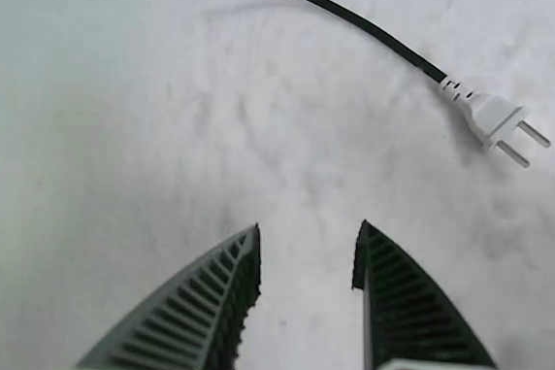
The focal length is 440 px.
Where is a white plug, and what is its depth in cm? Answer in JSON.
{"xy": [493, 117], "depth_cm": 19.2}
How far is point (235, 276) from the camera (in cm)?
10.4
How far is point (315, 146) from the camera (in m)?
0.210
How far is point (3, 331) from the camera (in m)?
0.205
